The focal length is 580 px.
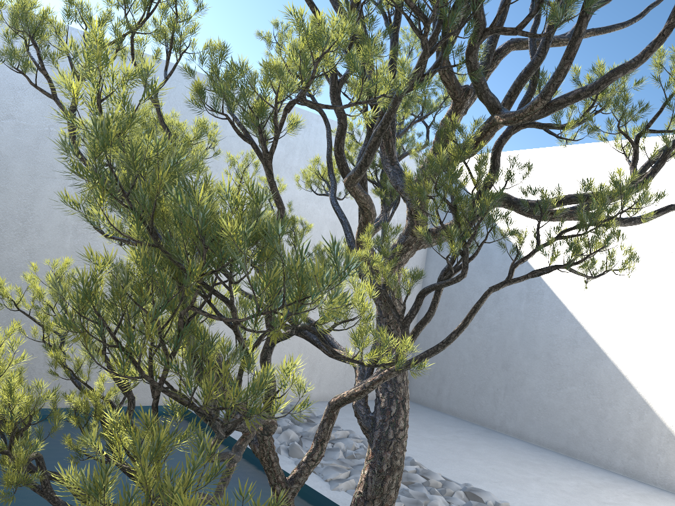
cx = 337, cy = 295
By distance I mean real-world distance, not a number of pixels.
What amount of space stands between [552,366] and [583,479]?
1.12m

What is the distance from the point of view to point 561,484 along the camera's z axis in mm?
4215

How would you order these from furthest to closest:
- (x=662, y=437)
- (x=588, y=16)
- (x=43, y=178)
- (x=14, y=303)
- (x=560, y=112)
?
1. (x=662, y=437)
2. (x=43, y=178)
3. (x=14, y=303)
4. (x=560, y=112)
5. (x=588, y=16)

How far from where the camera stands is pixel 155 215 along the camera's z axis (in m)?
0.82

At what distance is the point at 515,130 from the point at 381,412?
1.16 metres

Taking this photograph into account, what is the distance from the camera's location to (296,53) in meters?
1.23

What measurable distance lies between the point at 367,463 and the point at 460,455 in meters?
2.53

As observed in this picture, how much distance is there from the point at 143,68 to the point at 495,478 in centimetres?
389

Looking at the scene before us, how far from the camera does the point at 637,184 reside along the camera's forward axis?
5.86ft

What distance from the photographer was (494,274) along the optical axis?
5.85 meters

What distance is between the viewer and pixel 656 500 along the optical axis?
13.6 feet

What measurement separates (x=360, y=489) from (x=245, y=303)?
52.0 inches

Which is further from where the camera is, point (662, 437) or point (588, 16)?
point (662, 437)

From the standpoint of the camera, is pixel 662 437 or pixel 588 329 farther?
pixel 588 329

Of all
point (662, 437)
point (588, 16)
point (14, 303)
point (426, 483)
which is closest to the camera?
point (588, 16)

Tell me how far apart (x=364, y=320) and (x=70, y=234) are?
11.8ft

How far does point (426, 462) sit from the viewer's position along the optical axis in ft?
14.1

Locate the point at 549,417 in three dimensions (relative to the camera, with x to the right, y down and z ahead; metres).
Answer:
(1.90, 1.10, 5.24)

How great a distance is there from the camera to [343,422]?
5.13 metres

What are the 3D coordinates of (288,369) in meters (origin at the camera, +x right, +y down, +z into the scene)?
(-0.08, 0.12, 0.95)

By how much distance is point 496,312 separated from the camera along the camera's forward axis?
228 inches

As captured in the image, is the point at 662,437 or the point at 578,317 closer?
the point at 662,437

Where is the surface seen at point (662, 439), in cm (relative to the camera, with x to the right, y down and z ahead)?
(250, 111, 449)
